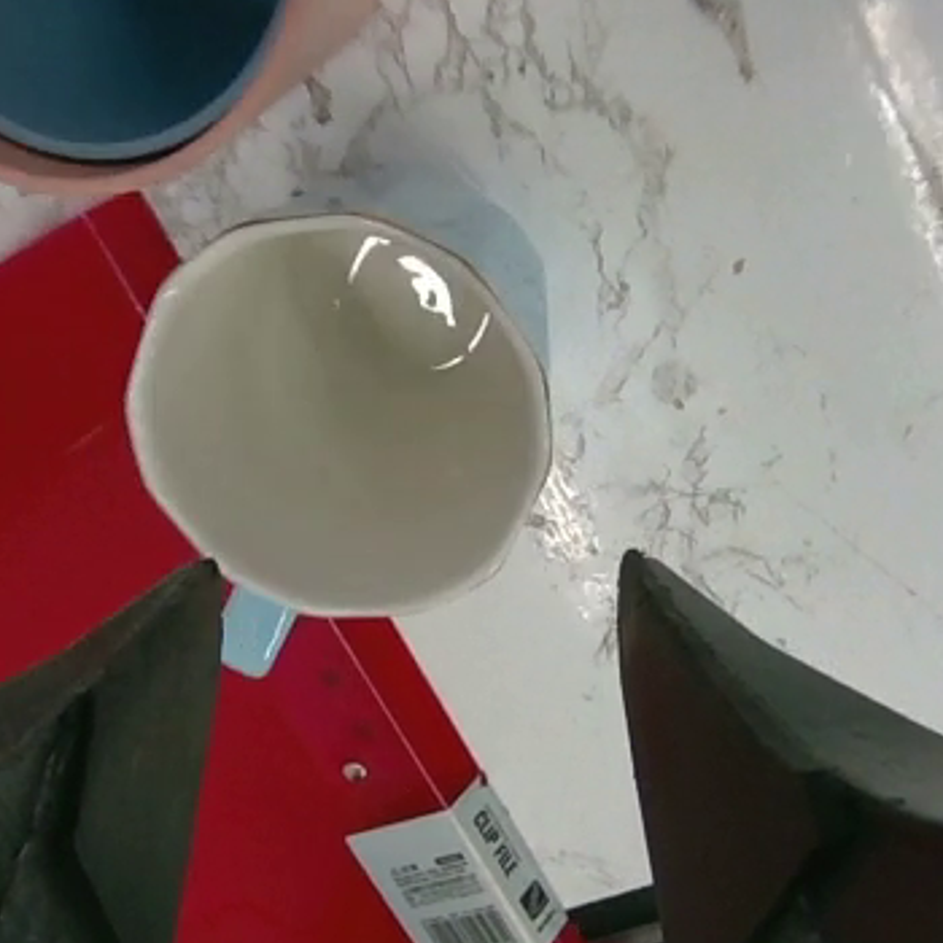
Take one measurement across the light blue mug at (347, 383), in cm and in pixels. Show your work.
Actual size ≈ 8.2 cm
Edges: (279, 214), (436, 601)
Size in the image = √((436 − 279)² + (601 − 214)²) = 418 px
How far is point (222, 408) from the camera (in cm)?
22.8
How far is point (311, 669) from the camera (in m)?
0.345
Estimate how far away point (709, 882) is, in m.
0.100
